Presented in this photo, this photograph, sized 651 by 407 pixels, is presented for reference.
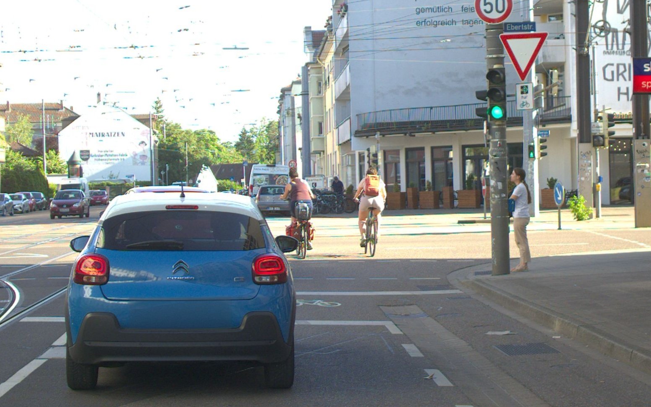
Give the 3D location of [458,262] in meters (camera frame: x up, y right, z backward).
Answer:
(-1.08, 2.45, -26.46)

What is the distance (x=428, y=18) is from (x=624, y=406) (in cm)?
6374

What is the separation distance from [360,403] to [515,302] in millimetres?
8032

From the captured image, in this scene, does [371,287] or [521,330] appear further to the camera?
[371,287]

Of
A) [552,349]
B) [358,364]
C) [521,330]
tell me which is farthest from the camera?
[521,330]

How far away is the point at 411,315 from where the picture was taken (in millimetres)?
17650

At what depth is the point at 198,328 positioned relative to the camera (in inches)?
393

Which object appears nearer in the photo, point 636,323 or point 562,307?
point 636,323

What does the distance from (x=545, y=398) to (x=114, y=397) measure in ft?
10.3

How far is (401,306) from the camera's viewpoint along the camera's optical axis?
18612 millimetres

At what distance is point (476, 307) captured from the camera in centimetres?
1815

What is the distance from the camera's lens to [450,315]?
56.9ft

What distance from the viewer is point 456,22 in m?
72.7

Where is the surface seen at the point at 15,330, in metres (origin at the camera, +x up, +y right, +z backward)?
(-1.32, -3.23, -14.98)

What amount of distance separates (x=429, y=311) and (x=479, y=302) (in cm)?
113

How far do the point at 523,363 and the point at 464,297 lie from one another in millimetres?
7094

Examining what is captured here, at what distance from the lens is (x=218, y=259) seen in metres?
10.1

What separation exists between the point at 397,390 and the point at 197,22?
26.8m

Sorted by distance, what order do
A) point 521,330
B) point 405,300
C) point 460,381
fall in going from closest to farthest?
point 460,381 → point 521,330 → point 405,300

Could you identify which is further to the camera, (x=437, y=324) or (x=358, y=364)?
(x=437, y=324)

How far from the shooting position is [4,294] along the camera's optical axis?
19907mm

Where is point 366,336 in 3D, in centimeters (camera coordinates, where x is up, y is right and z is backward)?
(-138, 43, -1499)

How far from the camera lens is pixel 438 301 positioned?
18983mm
